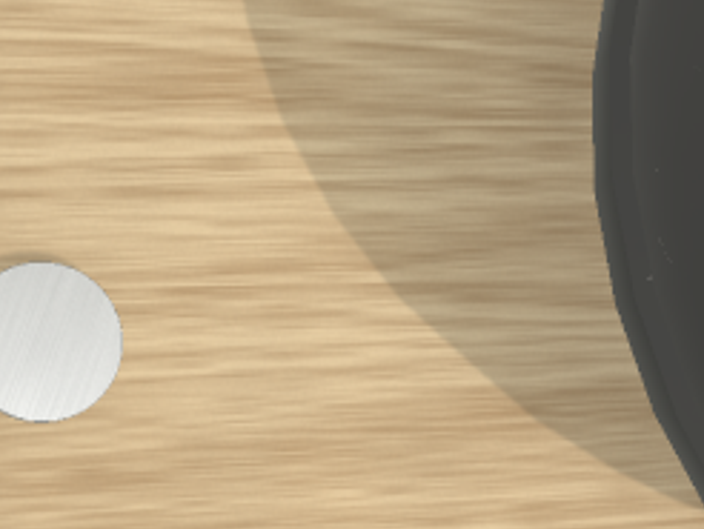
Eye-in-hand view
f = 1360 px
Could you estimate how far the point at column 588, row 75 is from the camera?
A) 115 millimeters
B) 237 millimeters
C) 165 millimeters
B)
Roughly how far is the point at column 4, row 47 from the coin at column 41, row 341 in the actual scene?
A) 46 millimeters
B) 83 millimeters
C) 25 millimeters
A)
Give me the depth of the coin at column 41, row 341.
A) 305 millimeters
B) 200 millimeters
B)
